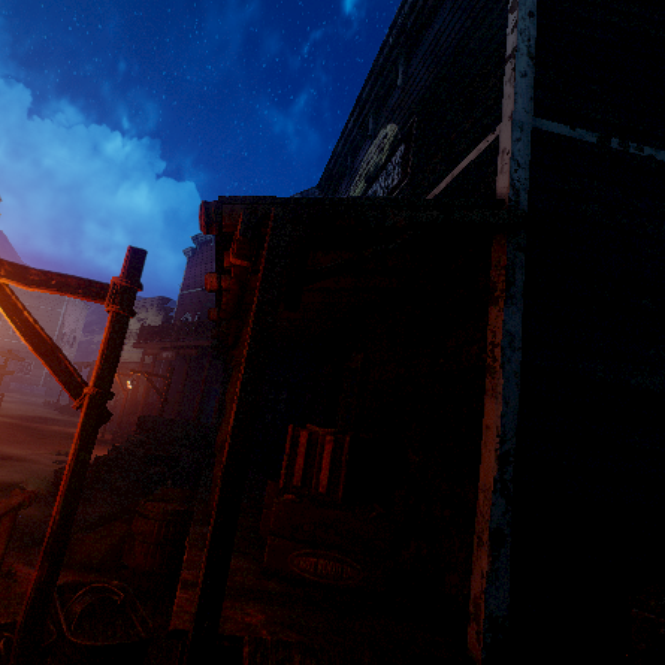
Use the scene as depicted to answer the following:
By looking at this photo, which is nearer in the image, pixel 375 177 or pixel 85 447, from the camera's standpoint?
pixel 85 447

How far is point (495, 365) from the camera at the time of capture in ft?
12.1

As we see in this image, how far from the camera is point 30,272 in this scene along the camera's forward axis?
3.33m

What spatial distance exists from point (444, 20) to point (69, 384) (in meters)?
6.45

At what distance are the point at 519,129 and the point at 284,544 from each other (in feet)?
13.2

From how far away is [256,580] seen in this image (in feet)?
13.1

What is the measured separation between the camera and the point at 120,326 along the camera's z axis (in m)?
3.51

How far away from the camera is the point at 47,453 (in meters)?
14.6

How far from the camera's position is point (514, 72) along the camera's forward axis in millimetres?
4095

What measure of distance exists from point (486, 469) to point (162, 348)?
23829mm

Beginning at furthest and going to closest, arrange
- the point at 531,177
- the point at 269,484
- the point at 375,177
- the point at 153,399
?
the point at 153,399
the point at 375,177
the point at 269,484
the point at 531,177

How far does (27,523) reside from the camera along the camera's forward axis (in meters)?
7.67

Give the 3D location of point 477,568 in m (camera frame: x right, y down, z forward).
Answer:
(0.96, 1.58, 3.49)

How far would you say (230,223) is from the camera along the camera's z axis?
3323 mm

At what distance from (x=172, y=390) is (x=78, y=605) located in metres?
25.2

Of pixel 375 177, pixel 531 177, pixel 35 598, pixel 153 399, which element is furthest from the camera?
pixel 153 399

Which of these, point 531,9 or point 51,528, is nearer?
point 51,528

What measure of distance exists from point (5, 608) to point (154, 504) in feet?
5.78

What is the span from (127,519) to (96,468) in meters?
4.04

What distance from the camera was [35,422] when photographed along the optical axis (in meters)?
23.4

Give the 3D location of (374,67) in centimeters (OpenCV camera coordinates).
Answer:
(77, -503, 872)

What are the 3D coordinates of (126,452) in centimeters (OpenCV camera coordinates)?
(-586, 332, 1343)

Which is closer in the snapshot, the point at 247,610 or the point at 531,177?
the point at 247,610
